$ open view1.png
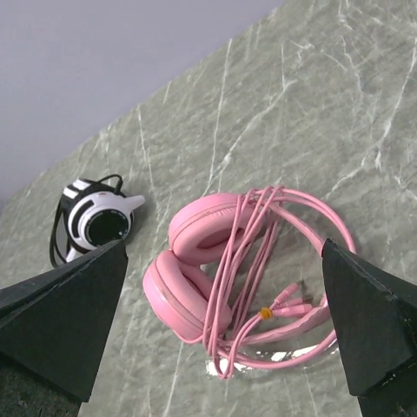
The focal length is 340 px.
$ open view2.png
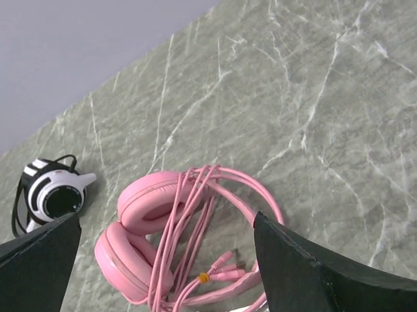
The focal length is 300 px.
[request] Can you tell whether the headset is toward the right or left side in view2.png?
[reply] left
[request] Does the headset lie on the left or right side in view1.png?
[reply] left
